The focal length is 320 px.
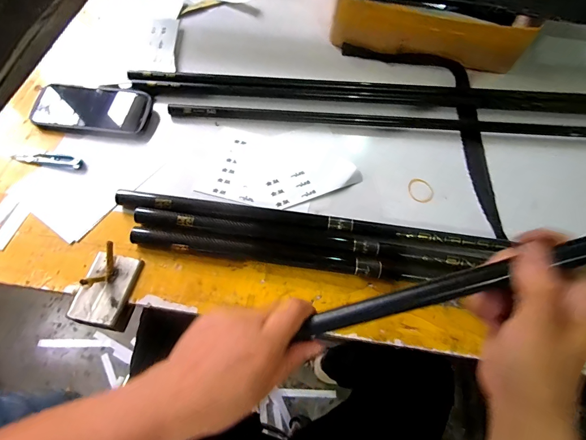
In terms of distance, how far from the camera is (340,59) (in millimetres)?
594

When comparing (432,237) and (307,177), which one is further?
(307,177)

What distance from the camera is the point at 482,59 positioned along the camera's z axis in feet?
1.91

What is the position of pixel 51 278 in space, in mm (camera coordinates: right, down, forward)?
(-287, 70, 374)

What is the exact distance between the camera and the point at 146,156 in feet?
1.54

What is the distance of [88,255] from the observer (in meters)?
0.39

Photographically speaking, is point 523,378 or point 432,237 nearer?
point 523,378

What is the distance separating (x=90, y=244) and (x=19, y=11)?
1.67 meters

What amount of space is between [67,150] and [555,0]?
84.2 cm

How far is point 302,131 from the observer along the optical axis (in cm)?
51.9

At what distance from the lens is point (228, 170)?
46.7 cm

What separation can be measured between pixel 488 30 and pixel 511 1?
81 millimetres

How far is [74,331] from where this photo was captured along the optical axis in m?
0.99

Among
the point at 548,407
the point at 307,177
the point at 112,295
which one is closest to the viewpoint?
the point at 548,407

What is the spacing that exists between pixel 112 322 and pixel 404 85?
1.906 ft

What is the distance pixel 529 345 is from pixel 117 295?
387 mm

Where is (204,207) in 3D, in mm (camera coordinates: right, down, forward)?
(-117, -16, 416)

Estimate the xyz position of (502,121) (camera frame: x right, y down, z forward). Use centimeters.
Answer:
(35.0, -16.5, 53.4)

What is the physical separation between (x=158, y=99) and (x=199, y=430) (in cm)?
46.7

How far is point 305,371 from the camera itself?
101.3cm

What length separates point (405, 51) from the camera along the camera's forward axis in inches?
23.44

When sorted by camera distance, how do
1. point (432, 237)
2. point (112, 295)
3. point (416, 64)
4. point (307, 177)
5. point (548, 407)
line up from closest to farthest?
point (548, 407)
point (112, 295)
point (432, 237)
point (307, 177)
point (416, 64)

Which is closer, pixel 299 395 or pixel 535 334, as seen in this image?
pixel 535 334
